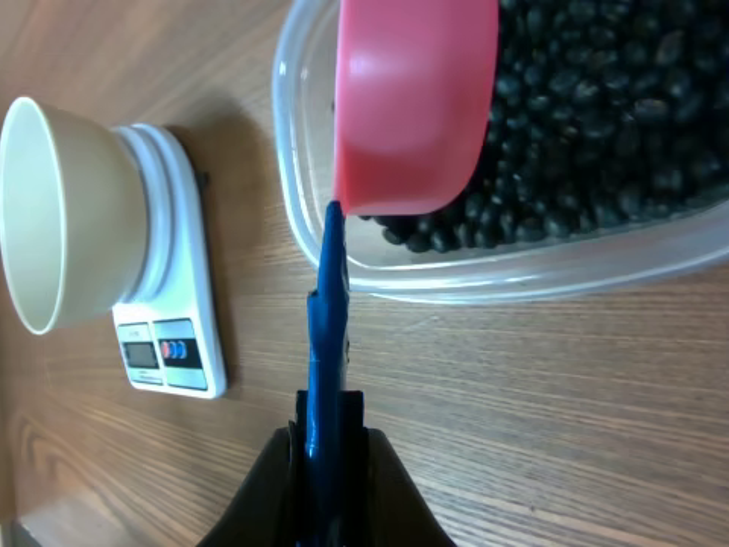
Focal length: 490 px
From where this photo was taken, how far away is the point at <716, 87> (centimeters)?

13.6

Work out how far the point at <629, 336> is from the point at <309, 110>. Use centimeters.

14.5

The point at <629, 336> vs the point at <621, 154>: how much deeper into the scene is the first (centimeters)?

2.9

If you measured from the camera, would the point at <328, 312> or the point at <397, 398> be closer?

point at <328, 312>

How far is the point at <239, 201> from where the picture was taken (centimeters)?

33.5

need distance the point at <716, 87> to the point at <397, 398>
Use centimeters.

18.4

